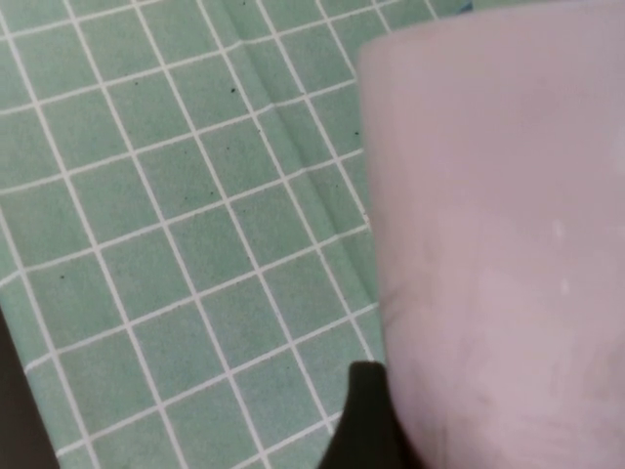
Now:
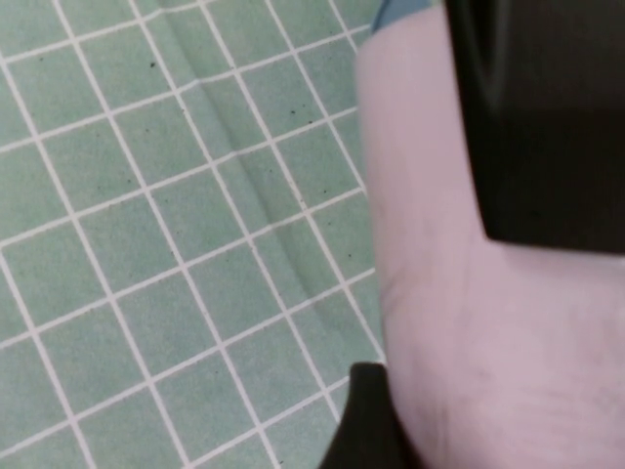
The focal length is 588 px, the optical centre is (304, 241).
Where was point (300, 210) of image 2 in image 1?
[363, 222]
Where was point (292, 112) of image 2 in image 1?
[356, 133]
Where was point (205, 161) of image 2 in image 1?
[278, 177]
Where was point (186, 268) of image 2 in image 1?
[260, 272]
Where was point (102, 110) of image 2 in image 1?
[189, 130]
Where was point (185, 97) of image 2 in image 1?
[260, 119]
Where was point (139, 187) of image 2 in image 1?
[220, 198]
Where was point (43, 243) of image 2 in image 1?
[137, 246]
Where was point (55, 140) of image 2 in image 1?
[148, 155]
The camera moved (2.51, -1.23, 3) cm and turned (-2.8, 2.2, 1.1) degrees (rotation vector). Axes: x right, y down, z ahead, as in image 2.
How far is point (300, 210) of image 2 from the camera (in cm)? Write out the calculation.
In image 1: (363, 222)
Lens distortion: small
Without the rotation = (363, 222) rotated by (2.8, -2.2, -1.1) degrees = (340, 192)
Parallax in x = 340 - 300 = 40 px
Pixels from centre = 340 - 304 = 36 px
Depth = (focal length · move right - pixels from centre · move ahead) / parallax = (588 · 2.51 - 36 · 3) / 40 = (1475.88 - 108) / 40 = 1367.88 / 40 = 34.2 cm
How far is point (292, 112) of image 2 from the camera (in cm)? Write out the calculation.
In image 1: (356, 133)
Lens distortion: small
Without the rotation = (356, 133) rotated by (2.8, -2.2, -1.1) degrees = (331, 103)
Parallax in x = 331 - 292 = 39 px
Pixels from centre = 331 - 304 = 27 px
Depth = (focal length · move right - pixels from centre · move ahead) / parallax = (588 · 2.51 - 27 · 3) / 39 = (1475.88 - 81) / 39 = 1394.88 / 39 = 35.8 cm
